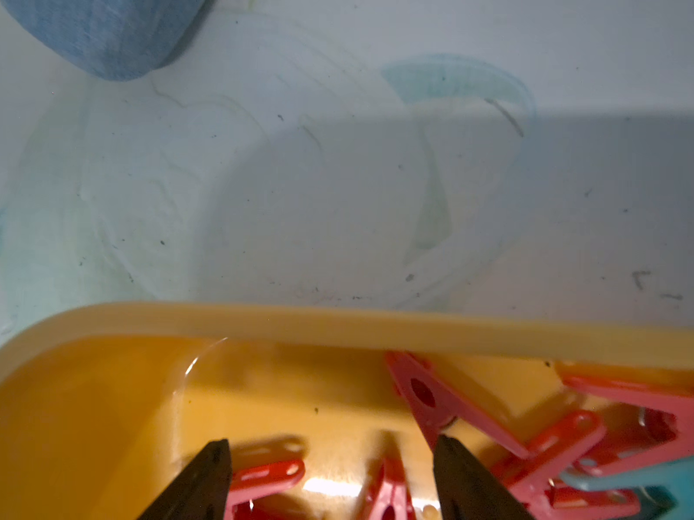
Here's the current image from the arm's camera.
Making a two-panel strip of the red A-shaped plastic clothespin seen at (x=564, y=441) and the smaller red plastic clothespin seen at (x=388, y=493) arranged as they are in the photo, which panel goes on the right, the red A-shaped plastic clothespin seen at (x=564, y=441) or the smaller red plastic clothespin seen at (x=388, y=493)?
the red A-shaped plastic clothespin
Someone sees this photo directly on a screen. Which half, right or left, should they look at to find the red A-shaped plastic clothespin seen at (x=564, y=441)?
right
